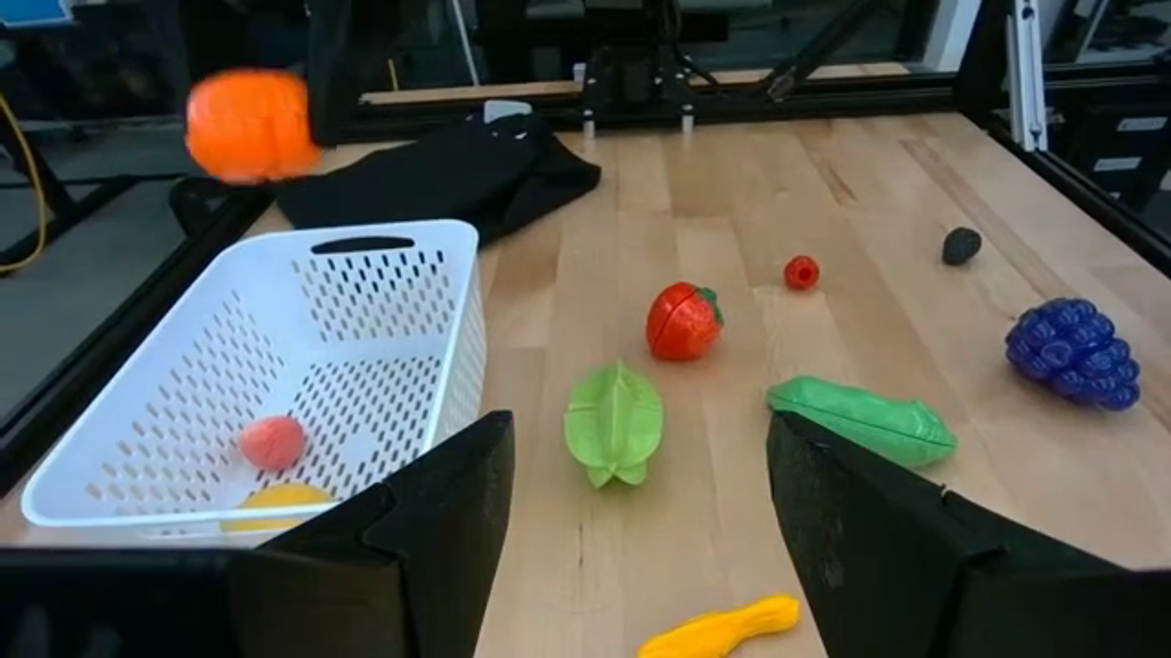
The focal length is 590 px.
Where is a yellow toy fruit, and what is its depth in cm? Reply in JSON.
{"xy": [729, 629], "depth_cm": 23.2}
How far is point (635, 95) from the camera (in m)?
0.645
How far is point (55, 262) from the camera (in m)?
2.173
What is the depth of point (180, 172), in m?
2.754
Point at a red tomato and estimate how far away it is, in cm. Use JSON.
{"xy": [685, 320], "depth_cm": 34.5}
